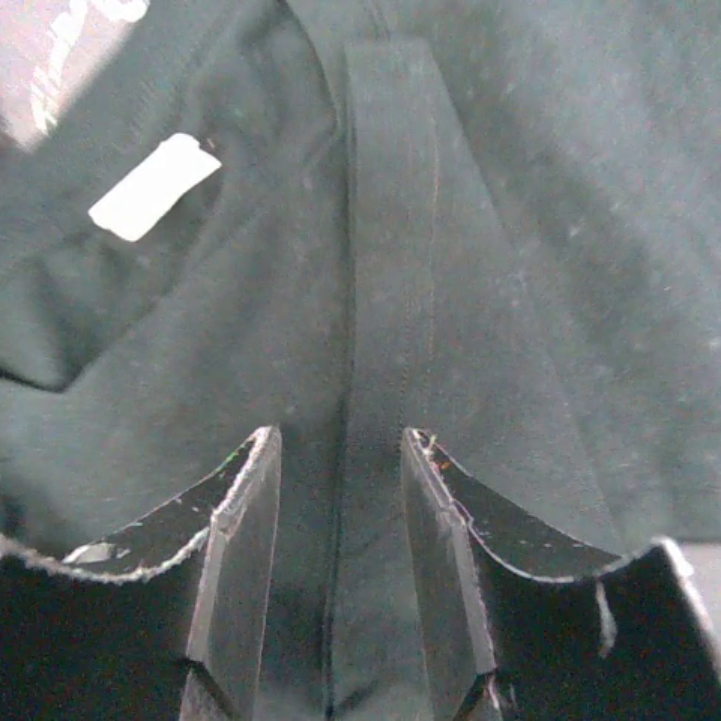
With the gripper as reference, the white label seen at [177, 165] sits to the left.
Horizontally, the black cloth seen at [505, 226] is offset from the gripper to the right.
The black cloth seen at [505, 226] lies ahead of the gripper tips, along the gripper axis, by 5.6 cm.
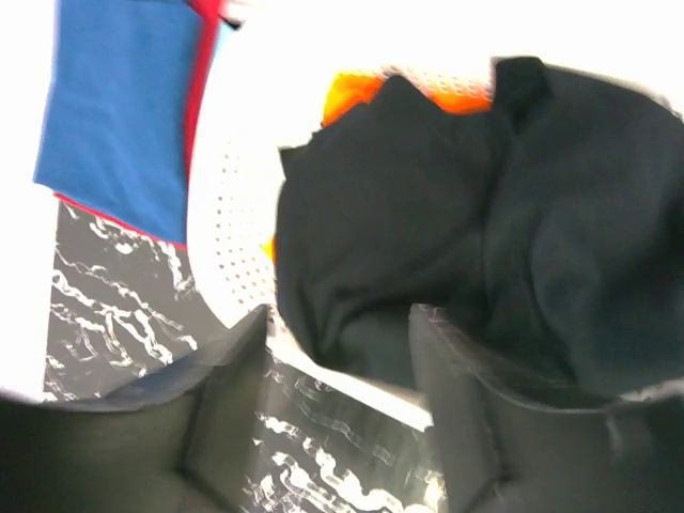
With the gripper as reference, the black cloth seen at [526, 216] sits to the right.
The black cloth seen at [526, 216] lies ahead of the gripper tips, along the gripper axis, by 8.5 cm.
